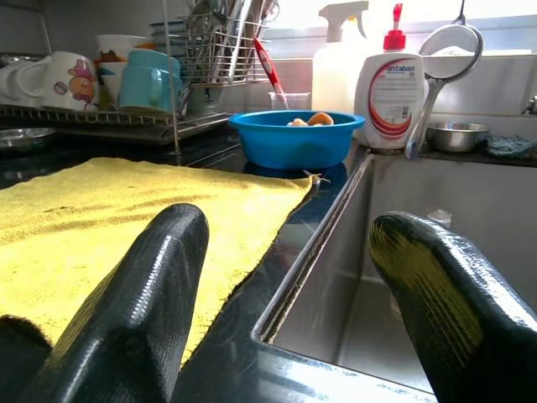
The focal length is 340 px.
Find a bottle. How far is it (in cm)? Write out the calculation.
Location: (390, 87)
Edge pixels: (360, 74), (424, 79)
Apparent size = √((424 − 360)² + (79 − 74)²) = 64 px
Actual size ≈ 8.6 cm
Depth = focal length × actual size / apparent size = 340 × 8.6 / 64 = 45.7 cm
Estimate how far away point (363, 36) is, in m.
0.48
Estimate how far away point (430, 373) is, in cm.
7.4
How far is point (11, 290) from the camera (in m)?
0.17
